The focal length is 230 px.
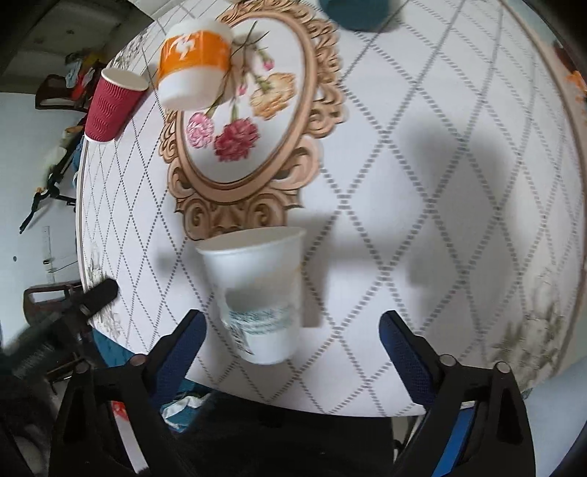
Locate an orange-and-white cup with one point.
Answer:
(192, 64)

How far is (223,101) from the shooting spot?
19.7 centimetres

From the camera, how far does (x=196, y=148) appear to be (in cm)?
21.4

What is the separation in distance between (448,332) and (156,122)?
434mm

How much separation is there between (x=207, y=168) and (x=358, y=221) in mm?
158

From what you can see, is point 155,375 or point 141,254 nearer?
point 155,375

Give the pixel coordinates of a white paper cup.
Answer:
(258,289)

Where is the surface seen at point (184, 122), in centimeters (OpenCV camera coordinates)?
(-12.8, -15.1, 21.7)

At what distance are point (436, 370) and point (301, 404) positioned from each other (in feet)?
0.67

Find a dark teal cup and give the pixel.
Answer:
(354,13)

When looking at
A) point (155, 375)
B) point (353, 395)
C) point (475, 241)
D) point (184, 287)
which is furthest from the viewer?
point (184, 287)

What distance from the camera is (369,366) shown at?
18.2 centimetres

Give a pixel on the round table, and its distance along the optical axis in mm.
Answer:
(458, 184), 143 mm

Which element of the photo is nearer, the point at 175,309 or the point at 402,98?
the point at 402,98

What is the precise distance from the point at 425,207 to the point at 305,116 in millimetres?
127

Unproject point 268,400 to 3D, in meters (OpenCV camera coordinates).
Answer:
(-0.028, 0.178, 0.223)

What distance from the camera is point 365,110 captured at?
0.16 m

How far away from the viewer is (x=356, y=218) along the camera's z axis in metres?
0.17

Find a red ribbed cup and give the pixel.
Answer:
[112,106]

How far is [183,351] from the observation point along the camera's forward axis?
0.08 m

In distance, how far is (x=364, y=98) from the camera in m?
0.16

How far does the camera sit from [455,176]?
14.3 centimetres
